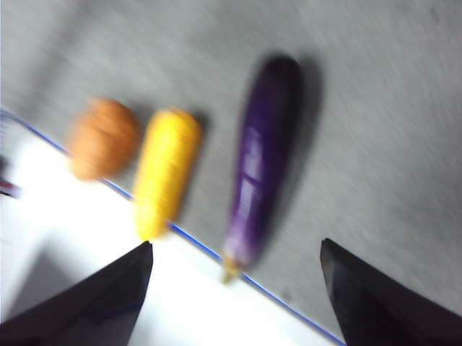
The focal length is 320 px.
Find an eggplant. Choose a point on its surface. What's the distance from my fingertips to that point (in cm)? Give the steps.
Where the fingertips would meet: pixel (239, 250), depth ≈ 12.3 cm
Eggplant: pixel (271, 115), depth ≈ 25.2 cm
Ahead = object depth - fingertip depth = 25.2 - 12.3 = 12.9 cm
Right of the fingertips ≈ 2.6 cm
Down from the fingertips ≈ -7.3 cm
Straight-line distance = √(ahead² + right² + down²) = √(12.9² + 2.6² + (-7.3)²) = 15.0 cm
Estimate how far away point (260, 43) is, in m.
0.316
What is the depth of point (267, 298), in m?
0.277
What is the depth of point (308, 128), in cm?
28.1
